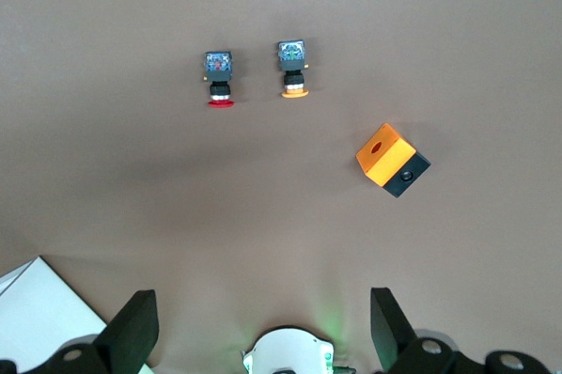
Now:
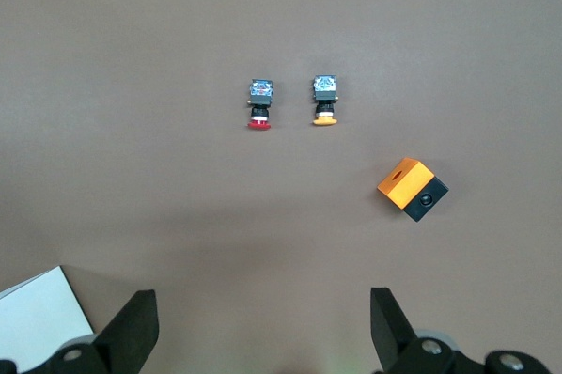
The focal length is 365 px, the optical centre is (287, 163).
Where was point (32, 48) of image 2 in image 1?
out of view
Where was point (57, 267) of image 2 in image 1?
[38, 258]
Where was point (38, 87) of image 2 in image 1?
out of view
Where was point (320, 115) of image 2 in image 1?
[288, 88]
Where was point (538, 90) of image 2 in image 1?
[537, 37]
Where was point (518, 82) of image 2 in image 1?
[516, 28]
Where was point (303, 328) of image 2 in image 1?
[289, 285]
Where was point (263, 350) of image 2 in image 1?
[254, 305]
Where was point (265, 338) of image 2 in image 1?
[254, 296]
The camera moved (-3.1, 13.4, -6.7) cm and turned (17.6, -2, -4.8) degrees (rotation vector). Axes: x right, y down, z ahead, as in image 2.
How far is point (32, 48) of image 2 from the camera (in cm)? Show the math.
Match in image 1: out of view, so can't triangulate
Depth: about 61.9 cm
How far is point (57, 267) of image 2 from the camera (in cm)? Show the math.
Match in image 1: (38, 258)
Lens distortion: small
Without the rotation = (38, 258) rotated by (-17.6, 2, 4.8) degrees = (13, 364)
Disparity in y = 364 - 267 = 97 px
Pixels from centre = 364 - 163 = 201 px
Depth = (focal length * move down - pixels from centre * move ahead) / disparity = (365 * 13.4 - 201 * (-6.7)) / 97 = (4891 - (-1346.7)) / 97 = 6237.7 / 97 = 64.3 cm
